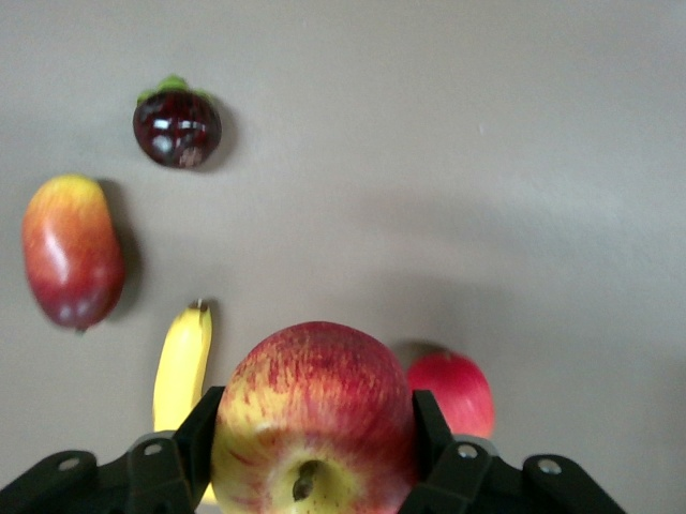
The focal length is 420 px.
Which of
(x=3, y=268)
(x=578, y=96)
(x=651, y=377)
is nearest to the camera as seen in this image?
(x=578, y=96)

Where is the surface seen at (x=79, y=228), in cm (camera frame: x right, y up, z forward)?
(-19.6, 2.4, 30.2)

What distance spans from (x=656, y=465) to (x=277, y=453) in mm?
447

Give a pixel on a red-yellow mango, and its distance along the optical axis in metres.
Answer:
[70, 252], 0.300 metres

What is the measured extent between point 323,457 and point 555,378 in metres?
0.332

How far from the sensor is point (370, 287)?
14.25 inches

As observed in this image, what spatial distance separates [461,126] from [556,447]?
0.312 metres

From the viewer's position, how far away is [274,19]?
32.0cm

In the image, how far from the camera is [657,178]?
13.66 inches

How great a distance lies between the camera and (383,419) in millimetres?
124

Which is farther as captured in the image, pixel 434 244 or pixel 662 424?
pixel 662 424

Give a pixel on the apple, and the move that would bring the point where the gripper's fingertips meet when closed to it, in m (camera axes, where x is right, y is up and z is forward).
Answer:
(317, 412), offset (0.002, 0.018, -0.044)

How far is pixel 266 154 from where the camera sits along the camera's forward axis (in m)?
0.339

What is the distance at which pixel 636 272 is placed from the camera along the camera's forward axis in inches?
14.26

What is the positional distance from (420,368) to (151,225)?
0.833 feet

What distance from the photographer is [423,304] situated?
0.366 meters

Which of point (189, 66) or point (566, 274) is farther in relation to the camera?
point (566, 274)

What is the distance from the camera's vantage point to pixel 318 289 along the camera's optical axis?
36.2 centimetres

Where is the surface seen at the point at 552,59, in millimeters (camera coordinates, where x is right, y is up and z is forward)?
(164, 161, 328)
